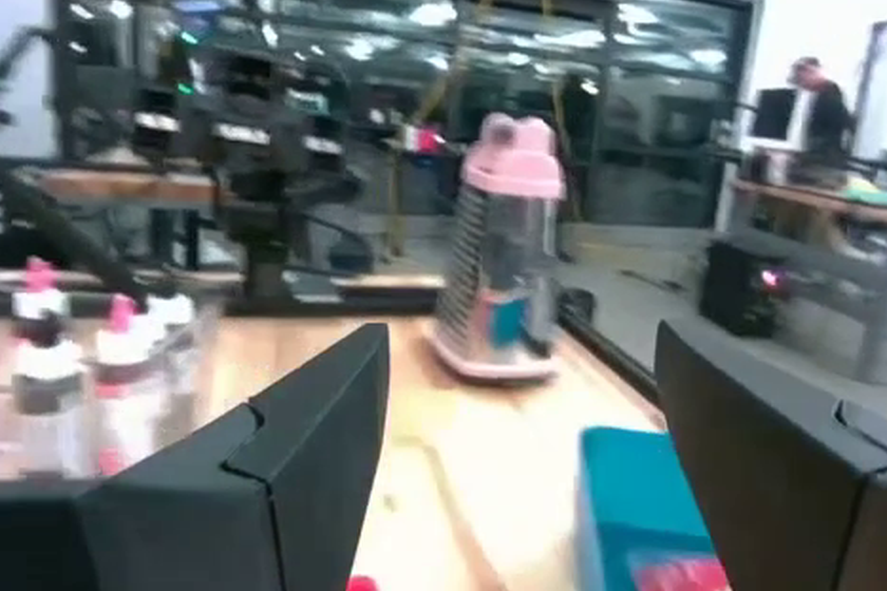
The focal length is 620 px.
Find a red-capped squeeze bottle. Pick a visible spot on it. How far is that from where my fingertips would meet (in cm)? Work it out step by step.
Where the fingertips would meet: pixel (539, 355), depth ≈ 10.9 cm
Red-capped squeeze bottle: pixel (130, 388), depth ≈ 39.3 cm
Ahead = object depth - fingertip depth = 39.3 - 10.9 = 28.4 cm
Right of the fingertips ≈ -23.5 cm
Down from the fingertips ≈ 7.0 cm
Total distance = sqrt(ahead^2 + right^2 + down^2) = sqrt(28.4^2 + (-23.5)^2 + 7.0^2) = 37.5 cm
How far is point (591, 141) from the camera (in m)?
4.920
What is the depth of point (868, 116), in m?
3.868
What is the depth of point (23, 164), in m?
1.608
